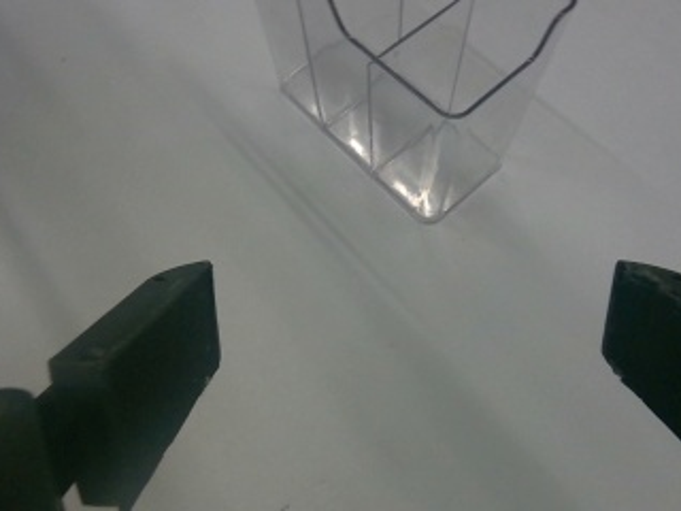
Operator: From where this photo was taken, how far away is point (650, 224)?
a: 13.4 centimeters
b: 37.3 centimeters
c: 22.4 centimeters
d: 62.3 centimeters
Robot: c
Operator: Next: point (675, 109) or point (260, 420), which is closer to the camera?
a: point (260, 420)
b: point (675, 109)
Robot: a
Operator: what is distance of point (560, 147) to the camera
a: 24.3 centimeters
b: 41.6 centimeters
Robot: a
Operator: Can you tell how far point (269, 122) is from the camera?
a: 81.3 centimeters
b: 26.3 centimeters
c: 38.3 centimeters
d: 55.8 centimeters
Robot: b
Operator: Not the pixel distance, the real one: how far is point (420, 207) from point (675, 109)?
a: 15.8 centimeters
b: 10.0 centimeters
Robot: a
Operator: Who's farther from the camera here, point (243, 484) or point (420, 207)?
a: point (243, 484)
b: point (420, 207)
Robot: b
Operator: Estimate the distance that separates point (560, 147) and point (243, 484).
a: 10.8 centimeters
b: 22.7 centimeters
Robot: b
